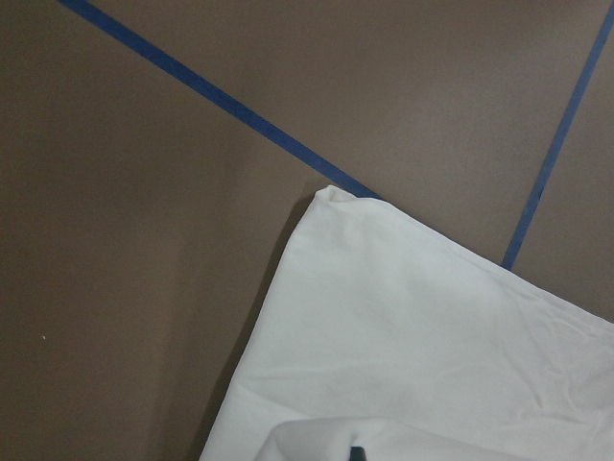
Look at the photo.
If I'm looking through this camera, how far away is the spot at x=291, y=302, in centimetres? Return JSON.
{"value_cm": 28}
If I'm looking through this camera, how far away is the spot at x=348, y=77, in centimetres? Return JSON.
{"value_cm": 31}
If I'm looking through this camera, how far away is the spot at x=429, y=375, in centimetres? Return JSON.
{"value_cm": 31}
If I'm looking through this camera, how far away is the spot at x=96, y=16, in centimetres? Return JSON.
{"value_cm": 27}
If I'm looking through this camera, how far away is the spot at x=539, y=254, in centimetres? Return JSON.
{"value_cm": 35}
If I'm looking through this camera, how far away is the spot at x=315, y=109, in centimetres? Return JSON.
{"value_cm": 30}
